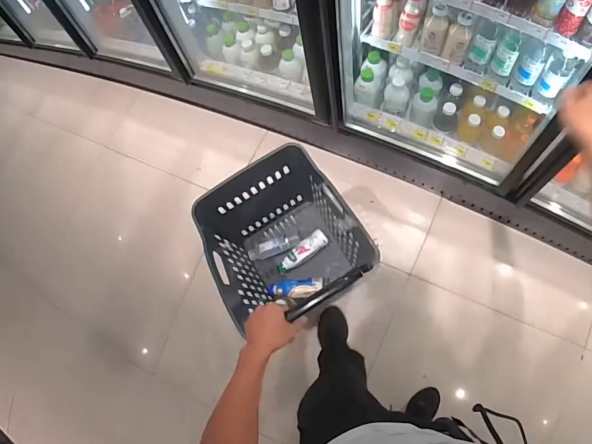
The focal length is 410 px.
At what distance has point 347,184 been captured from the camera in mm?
1717

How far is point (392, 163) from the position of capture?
5.225ft

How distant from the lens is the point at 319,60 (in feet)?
3.505

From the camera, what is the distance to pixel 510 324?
1.345 metres

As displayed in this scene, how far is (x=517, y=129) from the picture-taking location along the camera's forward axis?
1252mm

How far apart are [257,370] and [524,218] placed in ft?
4.247

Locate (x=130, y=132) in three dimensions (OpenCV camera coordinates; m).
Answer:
(-0.847, -0.452, 1.928)

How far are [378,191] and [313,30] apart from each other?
2.847ft

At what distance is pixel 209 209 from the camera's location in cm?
123.7

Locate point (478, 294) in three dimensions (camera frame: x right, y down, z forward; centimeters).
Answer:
(66.9, 26.5, 139.9)

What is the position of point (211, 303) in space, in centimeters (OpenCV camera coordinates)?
(-32.7, 30.0, 153.4)

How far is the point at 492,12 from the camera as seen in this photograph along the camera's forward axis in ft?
2.735

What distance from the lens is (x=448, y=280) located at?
1.465m

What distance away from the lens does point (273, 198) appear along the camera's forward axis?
4.736ft

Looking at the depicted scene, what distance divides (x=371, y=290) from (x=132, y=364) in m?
1.375

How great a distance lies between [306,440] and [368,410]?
0.136 m
